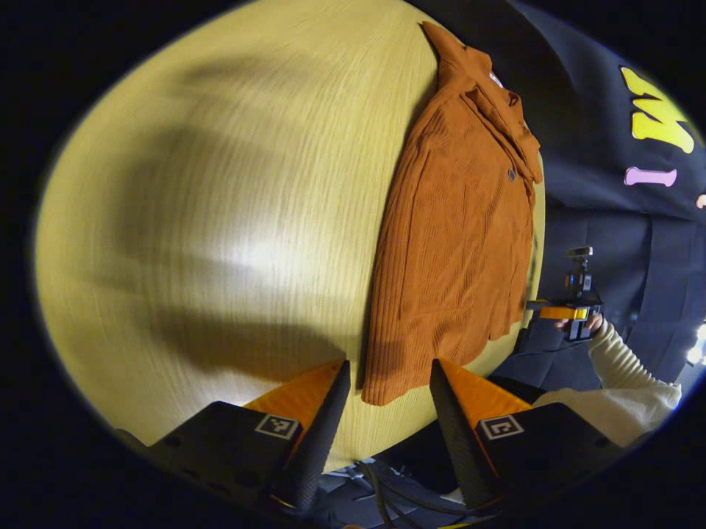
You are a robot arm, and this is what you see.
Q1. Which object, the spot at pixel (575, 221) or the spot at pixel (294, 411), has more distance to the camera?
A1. the spot at pixel (575, 221)

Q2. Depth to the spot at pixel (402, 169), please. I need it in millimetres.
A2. Around 150 millimetres.

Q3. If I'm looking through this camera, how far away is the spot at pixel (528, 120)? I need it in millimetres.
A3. Looks like 383 millimetres.

